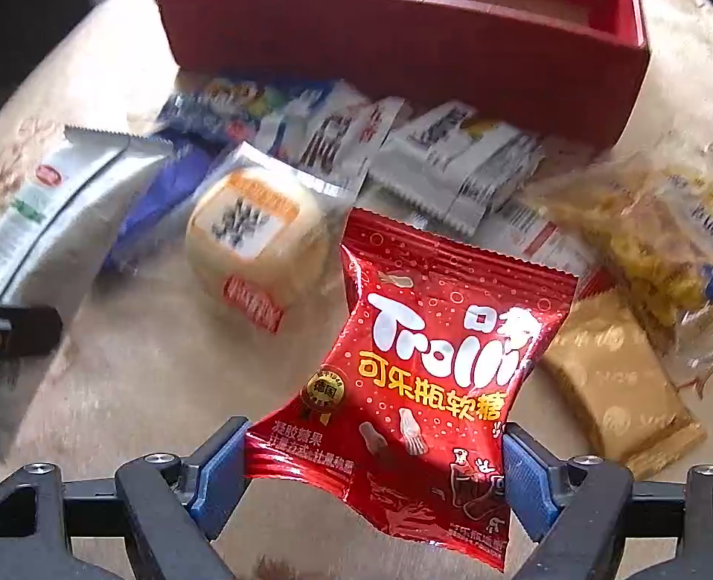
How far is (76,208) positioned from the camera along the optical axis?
18.3 cm

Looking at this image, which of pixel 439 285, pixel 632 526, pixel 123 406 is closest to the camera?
pixel 632 526

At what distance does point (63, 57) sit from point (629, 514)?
0.458m

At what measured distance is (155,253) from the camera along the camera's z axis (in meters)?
0.255

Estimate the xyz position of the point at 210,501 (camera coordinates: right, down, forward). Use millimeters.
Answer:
(-26, 38, 92)

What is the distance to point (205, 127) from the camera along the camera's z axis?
27.6 cm

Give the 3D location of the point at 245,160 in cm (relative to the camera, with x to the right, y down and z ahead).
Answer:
(-4.6, -5.4, 22.4)

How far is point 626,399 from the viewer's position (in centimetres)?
19.4

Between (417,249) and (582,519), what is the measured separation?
0.302 ft

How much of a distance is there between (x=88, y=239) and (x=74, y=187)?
0.084 feet

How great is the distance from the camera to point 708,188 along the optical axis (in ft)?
0.708

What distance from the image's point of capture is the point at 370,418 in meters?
0.123

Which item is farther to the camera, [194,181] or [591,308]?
[194,181]

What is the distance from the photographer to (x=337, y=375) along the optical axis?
0.414 feet

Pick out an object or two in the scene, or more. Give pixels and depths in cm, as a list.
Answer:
- red box (401, 2): 24.9 cm
- red Trolli gummy bag (439, 375): 13.2 cm

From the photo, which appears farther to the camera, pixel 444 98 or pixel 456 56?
pixel 444 98

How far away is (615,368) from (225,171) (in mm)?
176

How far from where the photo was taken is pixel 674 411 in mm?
192
